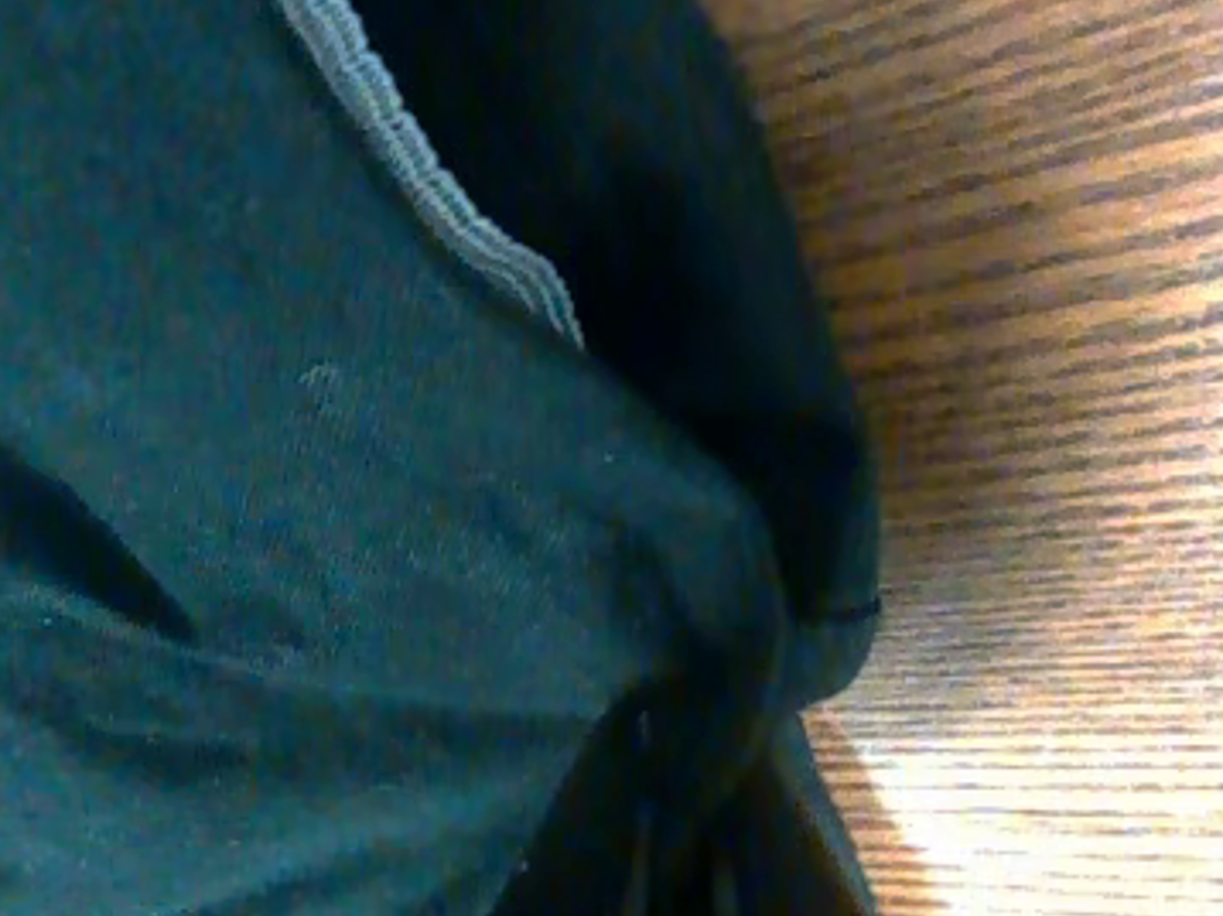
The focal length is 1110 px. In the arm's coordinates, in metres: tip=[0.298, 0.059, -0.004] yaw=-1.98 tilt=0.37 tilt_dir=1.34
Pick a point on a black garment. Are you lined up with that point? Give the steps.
Black garment: pixel (227, 623)
Where the gripper would land: (690, 739)
Gap right in the image ≈ -0.046 m
Gap up in the image ≈ 0.002 m
Image right, in the arm's axes = (cos(yaw), sin(yaw)) = (cos(-1.98), sin(-1.98)) = (-0.398, -0.917)
Image up, in the arm's axes = (-sin(yaw), cos(yaw)) = (0.917, -0.398)
Move = gap right × image right + gap up × image up = -0.046 × (-0.398, -0.917) + 0.002 × (0.917, -0.398) = (0.020, 0.041) m
Goal = tip + move = (0.298, 0.059) + (0.020, 0.041) = (0.318, 0.100) m
Length of the move = √(0.020² + 0.041²) = 0.046 m
Lined up (within 0.02 m)? 0.046 ≥ 0.02, so no
